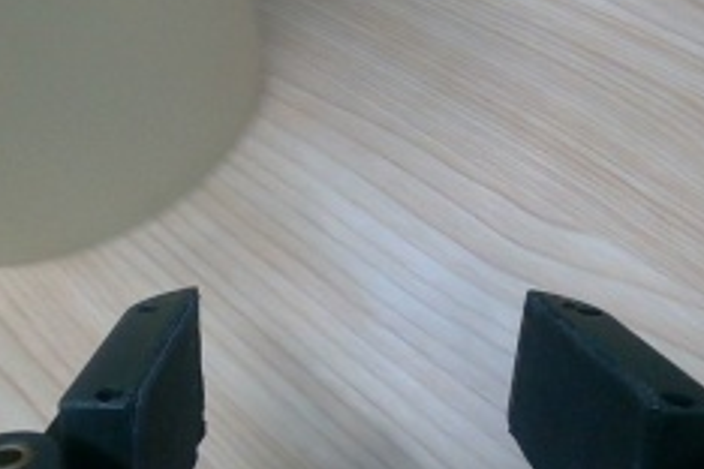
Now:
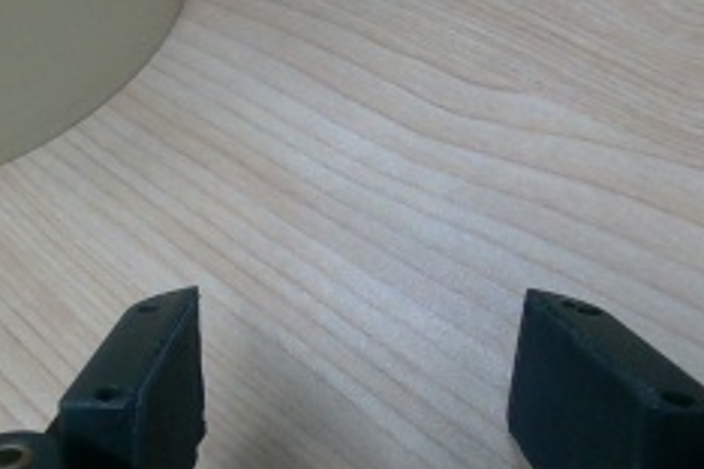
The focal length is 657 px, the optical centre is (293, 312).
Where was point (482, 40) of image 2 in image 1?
[548, 175]
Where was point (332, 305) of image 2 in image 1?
[411, 431]
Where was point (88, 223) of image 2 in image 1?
hidden
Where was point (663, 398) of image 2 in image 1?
on the gripper
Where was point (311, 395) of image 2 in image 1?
out of view
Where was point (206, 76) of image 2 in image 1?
[283, 180]
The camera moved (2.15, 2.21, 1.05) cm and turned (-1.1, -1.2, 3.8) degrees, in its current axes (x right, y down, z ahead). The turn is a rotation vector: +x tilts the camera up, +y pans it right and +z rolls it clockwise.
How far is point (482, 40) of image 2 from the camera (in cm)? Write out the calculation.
Same point in image 1: (548, 175)
Lens distortion: small
Without the rotation = (548, 175) rotated by (1.1, 1.2, -3.8) degrees = (555, 143)
Shift in y = 143 - 40 = 103 px
Pixels from centre = 143 - 312 = -169 px
Depth = (focal length * move down - pixels from centre * move ahead) / shift = (657 * 2.21 - (-169) * 1.05) / 103 = (1451.97 - (-177.45)) / 103 = 1629.42 / 103 = 15.8 cm
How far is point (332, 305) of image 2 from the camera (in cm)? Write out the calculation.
Same point in image 1: (411, 431)
Lens distortion: small
Without the rotation = (411, 431) rotated by (1.1, 1.2, -3.8) degrees = (432, 410)
Shift in y = 410 - 305 = 105 px
Pixels from centre = 410 - 312 = 98 px
Depth = (focal length * move down - pixels from centre * move ahead) / shift = (657 * 2.21 - 98 * 1.05) / 105 = (1451.97 - 102.9) / 105 = 1349.07 / 105 = 12.8 cm
